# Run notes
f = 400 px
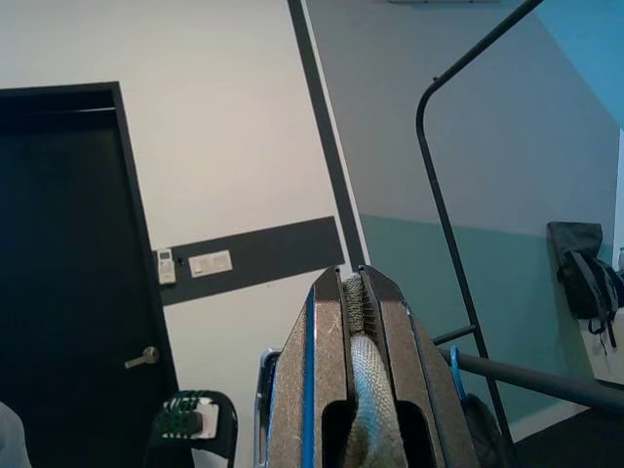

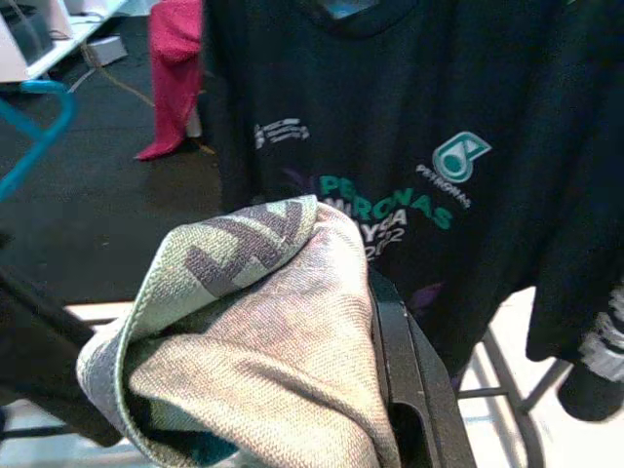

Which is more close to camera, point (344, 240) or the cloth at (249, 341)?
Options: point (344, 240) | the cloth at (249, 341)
the cloth at (249, 341)
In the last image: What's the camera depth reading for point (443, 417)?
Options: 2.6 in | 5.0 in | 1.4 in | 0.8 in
2.6 in
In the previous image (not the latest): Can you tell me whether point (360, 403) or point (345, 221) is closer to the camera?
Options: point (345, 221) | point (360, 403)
point (360, 403)
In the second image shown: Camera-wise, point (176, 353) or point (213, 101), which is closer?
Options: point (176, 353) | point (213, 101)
point (176, 353)
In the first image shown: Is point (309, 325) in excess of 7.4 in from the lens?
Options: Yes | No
No
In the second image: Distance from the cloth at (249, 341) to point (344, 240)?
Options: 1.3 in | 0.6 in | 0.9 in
1.3 in
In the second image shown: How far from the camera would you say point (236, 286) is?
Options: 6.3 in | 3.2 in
3.2 in
